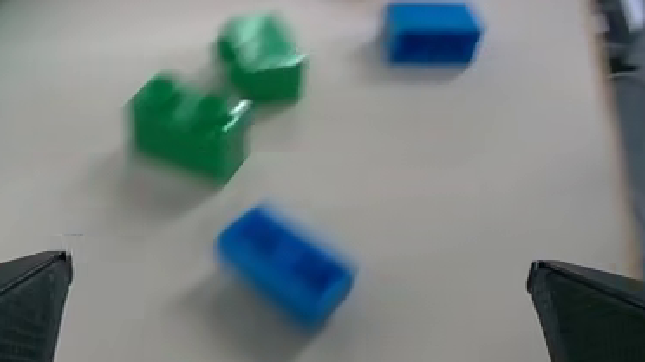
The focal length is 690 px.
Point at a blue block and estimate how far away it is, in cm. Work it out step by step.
Location: (286, 264)
Opposite edges: (233, 222), (339, 305)
Span in the image = sqrt((339 - 233)^2 + (305 - 222)^2) = 135 px
True span ≈ 3.5 cm
Distance = focal length * true span / span in the image = 690 * 3.5 / 135 = 17.9 cm
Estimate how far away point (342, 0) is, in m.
0.280
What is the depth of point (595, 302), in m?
0.084
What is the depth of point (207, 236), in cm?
19.2
